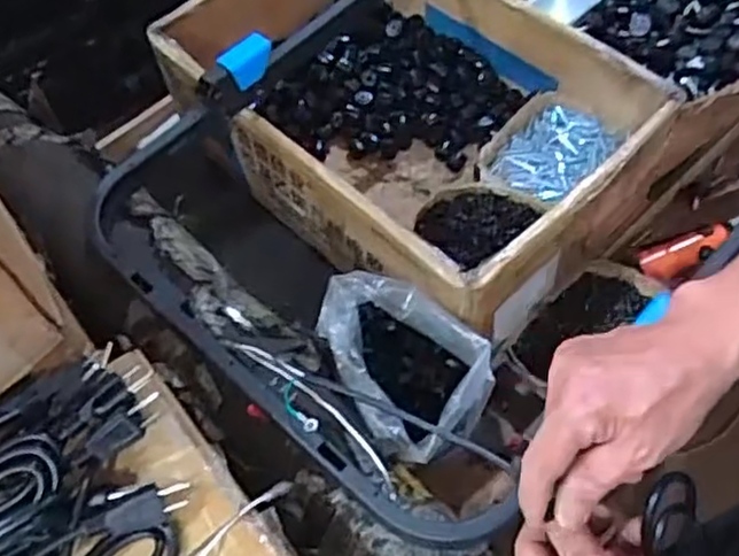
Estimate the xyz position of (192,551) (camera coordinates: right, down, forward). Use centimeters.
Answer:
(-11.7, 18.0, 52.1)

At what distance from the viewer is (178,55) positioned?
3.014 feet

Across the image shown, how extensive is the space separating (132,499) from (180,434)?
6.3cm

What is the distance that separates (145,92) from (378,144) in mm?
1083

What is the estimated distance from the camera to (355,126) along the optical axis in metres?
1.038

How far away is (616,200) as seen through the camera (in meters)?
0.838

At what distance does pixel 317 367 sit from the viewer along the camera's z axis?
0.721 metres

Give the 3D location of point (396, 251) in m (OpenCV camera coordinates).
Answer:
(0.026, -0.026, 0.753)

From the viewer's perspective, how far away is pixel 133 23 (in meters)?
1.751

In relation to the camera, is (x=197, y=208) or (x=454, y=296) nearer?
(x=454, y=296)

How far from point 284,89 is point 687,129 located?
501mm

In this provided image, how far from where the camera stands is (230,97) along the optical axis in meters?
0.817

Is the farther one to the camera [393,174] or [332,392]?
[393,174]

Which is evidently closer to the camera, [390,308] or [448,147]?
[390,308]

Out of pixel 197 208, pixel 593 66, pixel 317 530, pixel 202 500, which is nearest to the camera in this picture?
pixel 202 500

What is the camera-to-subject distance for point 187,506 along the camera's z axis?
531mm

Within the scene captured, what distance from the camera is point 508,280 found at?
2.429ft

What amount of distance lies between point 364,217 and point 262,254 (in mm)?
196

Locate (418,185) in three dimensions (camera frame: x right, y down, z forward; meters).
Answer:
(0.062, -0.118, 1.005)

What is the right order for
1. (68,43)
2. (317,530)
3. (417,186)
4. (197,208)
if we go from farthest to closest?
(68,43) → (197,208) → (417,186) → (317,530)

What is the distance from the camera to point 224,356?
650mm

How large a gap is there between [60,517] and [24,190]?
1.407ft

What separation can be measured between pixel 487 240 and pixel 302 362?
0.275m
